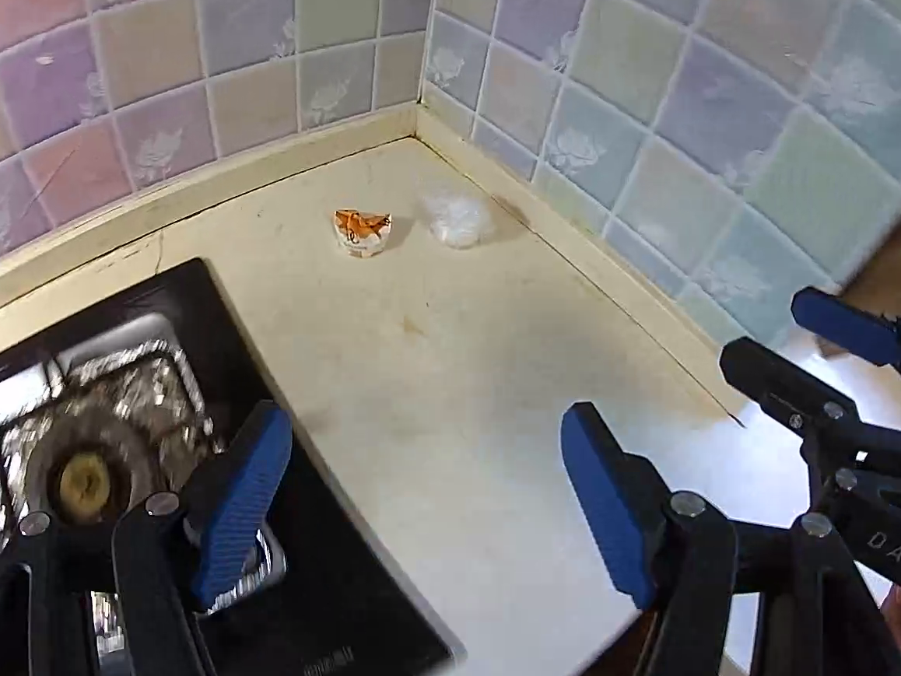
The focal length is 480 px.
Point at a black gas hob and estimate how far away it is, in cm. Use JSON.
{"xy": [317, 628], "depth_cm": 26.2}
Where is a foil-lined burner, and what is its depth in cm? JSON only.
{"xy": [92, 457], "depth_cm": 27.7}
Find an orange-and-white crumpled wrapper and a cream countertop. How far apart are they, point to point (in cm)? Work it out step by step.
Orange-and-white crumpled wrapper: pixel (362, 233), depth ~ 47.7 cm
Cream countertop: pixel (457, 380), depth ~ 41.3 cm
Gap across the image ~ 16.2 cm
Depth gap = 47.7 - 41.3 = 6.4 cm
Straight-line distance = sqrt(gap across the image**2 + depth gap**2) = sqrt(16.2**2 + 6.4**2) = 17.4 cm
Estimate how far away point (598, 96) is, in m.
0.41
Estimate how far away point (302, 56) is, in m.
0.47
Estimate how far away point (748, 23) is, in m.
0.27
